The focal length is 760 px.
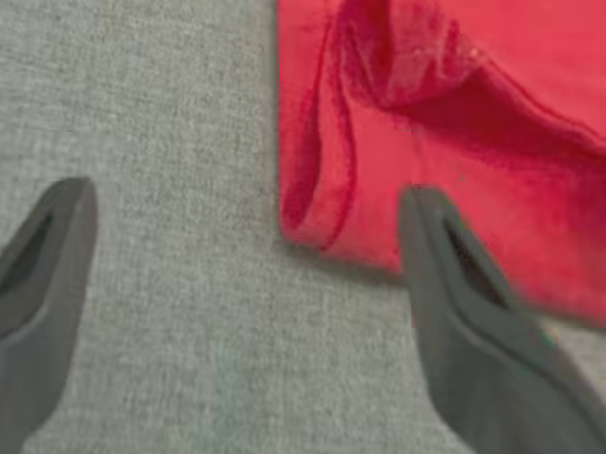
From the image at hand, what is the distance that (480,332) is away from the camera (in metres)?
0.082

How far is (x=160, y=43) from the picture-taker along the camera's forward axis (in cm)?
16.1

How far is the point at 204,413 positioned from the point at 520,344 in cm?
7.3

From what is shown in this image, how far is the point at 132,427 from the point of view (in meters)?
0.131

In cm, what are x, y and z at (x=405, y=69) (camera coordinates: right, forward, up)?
(2.0, 15.2, 3.2)

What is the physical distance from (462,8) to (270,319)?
0.333ft

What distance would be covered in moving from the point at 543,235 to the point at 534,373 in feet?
0.314

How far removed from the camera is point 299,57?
17.0 cm

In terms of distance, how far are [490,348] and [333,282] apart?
7.6 cm

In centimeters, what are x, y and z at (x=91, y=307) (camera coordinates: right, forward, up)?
(-3.9, 13.5, -1.5)

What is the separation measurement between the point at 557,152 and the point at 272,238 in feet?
0.215

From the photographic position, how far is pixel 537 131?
0.163 metres

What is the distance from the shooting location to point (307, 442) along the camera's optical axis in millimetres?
143

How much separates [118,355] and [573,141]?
0.103 m

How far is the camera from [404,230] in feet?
0.338

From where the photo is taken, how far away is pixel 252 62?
16.9 cm

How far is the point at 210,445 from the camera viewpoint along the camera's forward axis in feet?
0.445

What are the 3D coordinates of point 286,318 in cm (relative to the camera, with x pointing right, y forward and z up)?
(-0.4, 14.9, -1.8)
